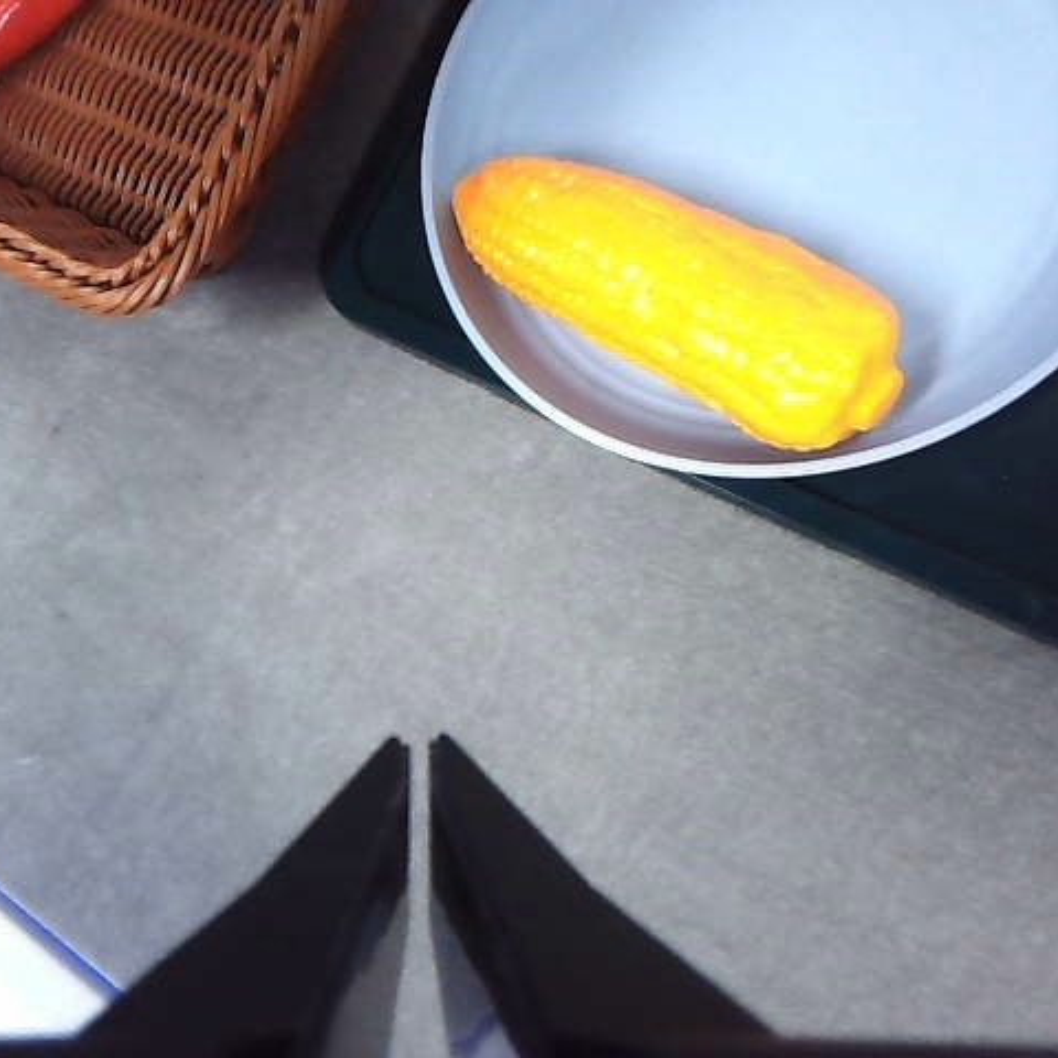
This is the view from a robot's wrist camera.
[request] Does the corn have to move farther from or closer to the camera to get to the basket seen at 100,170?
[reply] farther
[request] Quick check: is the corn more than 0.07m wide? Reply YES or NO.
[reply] NO
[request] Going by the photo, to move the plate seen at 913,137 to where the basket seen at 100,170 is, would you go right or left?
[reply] left
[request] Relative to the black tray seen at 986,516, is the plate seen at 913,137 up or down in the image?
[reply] up
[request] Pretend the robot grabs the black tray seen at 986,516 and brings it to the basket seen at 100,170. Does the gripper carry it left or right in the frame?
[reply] left
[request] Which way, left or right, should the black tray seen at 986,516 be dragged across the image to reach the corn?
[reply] left
